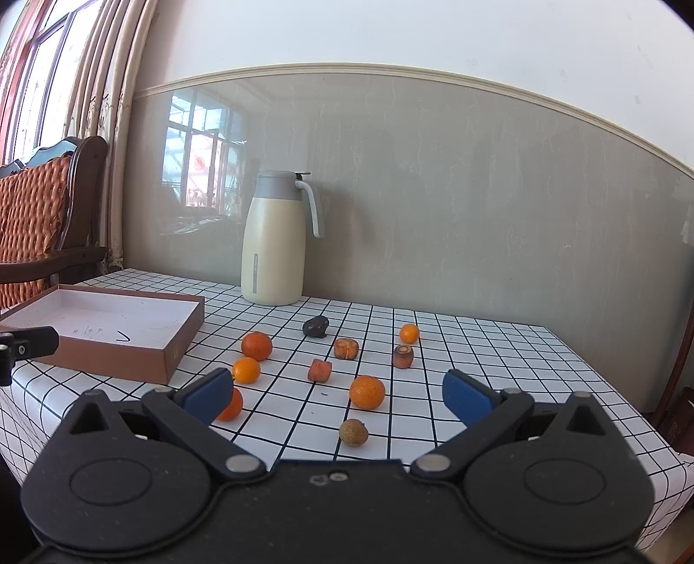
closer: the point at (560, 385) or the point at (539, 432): The point at (539, 432)
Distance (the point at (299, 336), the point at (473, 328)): 36 cm
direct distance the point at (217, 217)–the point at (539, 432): 82 cm
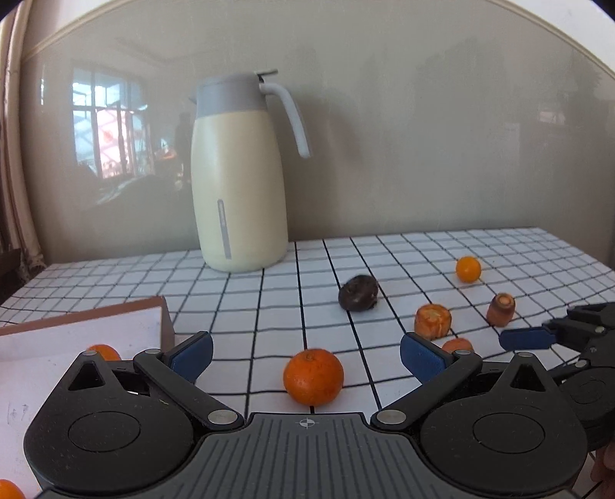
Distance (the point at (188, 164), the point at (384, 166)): 35 cm
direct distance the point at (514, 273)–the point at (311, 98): 42 cm
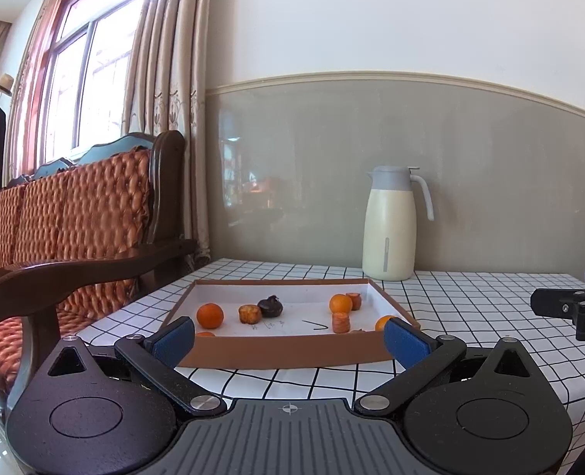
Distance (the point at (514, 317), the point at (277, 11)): 109 cm
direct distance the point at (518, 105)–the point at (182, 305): 102 cm
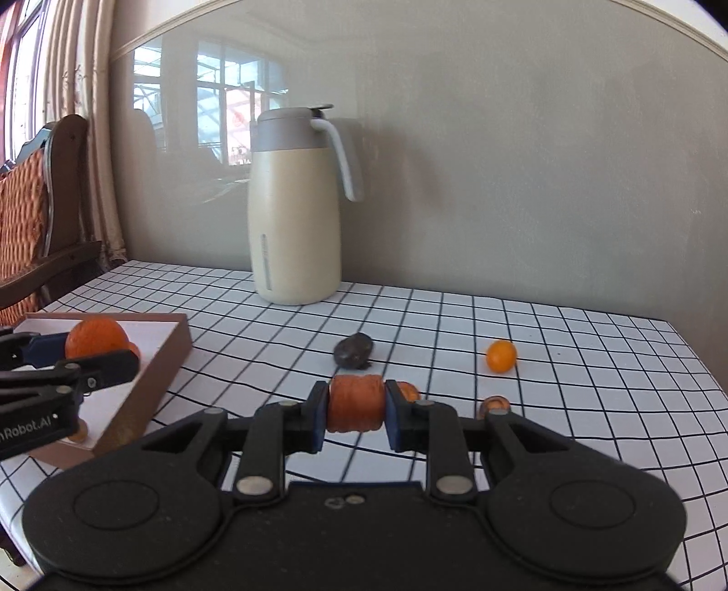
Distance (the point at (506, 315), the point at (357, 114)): 37 cm
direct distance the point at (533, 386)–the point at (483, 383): 5 cm
